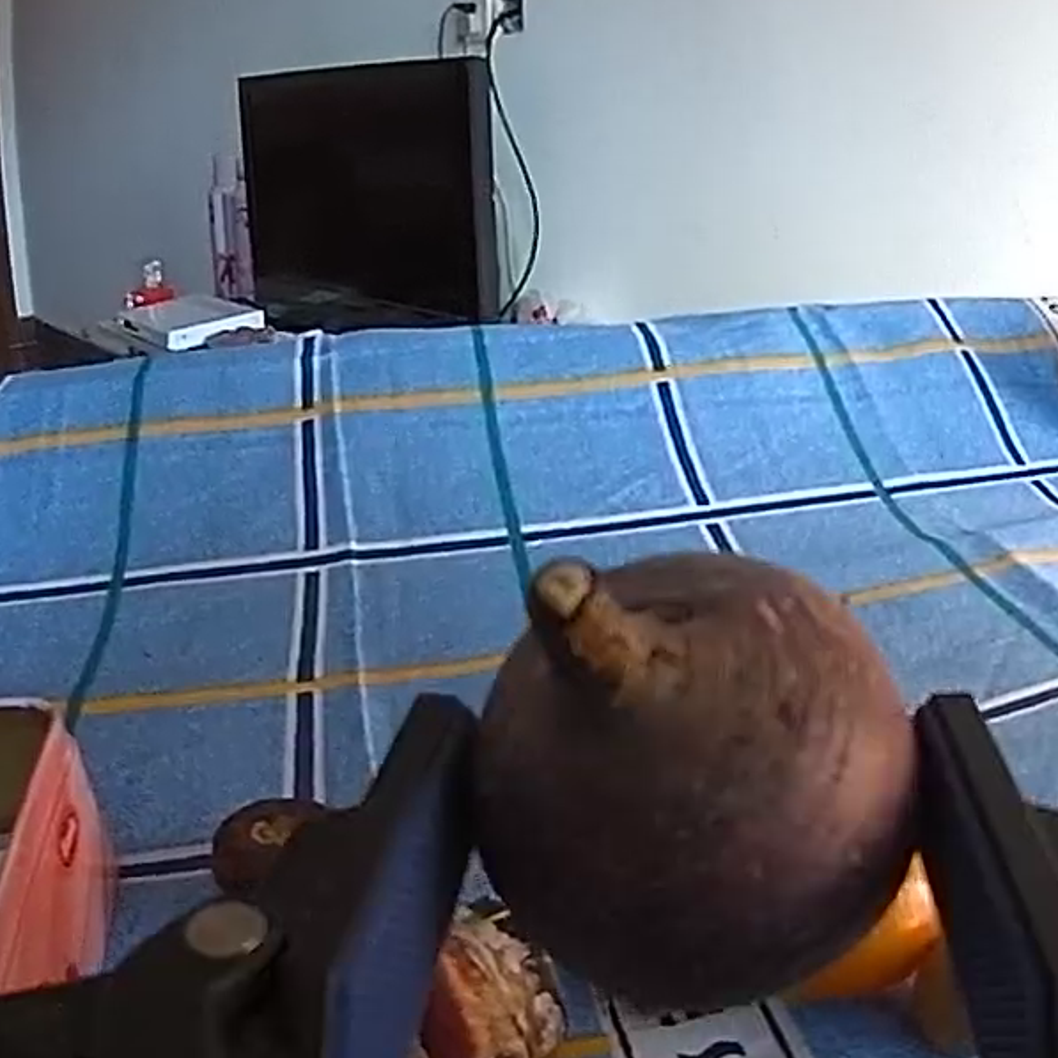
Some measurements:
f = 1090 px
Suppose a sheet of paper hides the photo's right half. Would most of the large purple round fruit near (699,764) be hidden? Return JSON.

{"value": "yes"}

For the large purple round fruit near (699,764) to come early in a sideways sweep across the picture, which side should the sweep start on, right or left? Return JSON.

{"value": "right"}

